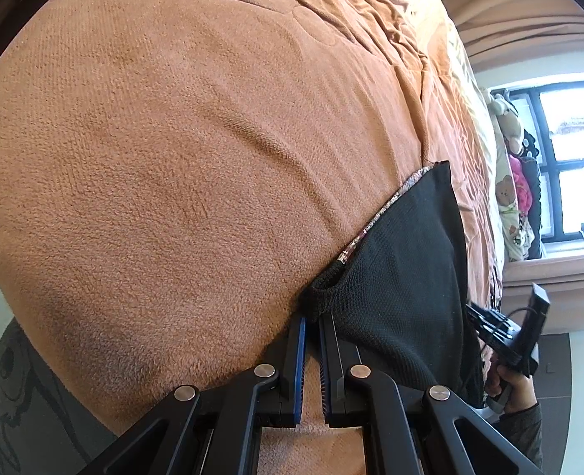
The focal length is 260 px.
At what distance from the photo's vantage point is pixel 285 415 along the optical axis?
0.194ft

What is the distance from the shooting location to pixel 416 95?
306 millimetres

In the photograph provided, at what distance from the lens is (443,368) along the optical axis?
21.7 cm

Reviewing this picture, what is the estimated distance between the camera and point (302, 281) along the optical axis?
0.118 metres

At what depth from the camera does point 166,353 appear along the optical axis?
70 millimetres

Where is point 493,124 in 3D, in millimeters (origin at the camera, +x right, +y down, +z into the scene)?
(1139, -684, 1043)

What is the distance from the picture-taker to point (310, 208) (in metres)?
0.128

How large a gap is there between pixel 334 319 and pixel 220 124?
0.100 m

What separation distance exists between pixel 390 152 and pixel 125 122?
0.207m

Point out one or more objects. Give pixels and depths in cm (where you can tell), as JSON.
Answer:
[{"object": "orange-brown fleece blanket", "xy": [161, 164], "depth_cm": 7.8}, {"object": "window", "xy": [578, 159]}, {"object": "black knit pants", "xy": [407, 256], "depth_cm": 18.7}]

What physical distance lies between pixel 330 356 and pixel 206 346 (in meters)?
0.043

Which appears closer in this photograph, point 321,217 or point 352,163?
point 321,217

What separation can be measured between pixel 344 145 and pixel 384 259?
3.22 inches

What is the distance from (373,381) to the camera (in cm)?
6.4

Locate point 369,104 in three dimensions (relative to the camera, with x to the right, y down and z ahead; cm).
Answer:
(6.8, -12.1, 20.3)

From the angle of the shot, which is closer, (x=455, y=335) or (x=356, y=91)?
(x=356, y=91)

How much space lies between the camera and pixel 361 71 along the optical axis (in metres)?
0.214

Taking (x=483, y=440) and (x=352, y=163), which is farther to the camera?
(x=352, y=163)
